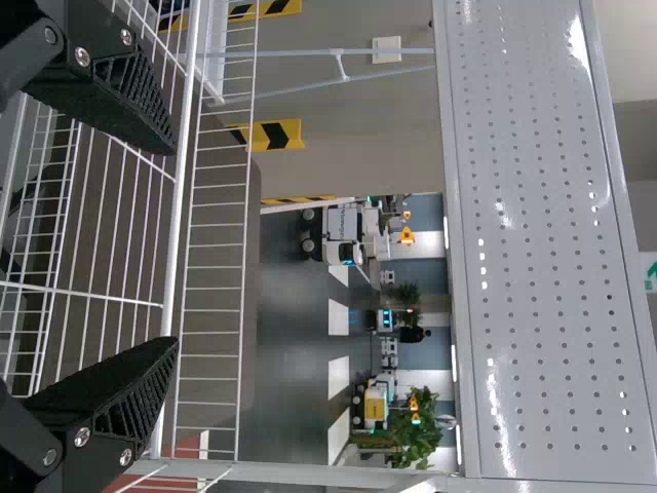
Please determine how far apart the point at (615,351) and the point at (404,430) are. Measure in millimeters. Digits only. 8187
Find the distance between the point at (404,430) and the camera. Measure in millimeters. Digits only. 7733
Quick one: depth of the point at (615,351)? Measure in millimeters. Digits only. 407
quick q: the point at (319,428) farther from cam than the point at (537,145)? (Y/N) Y
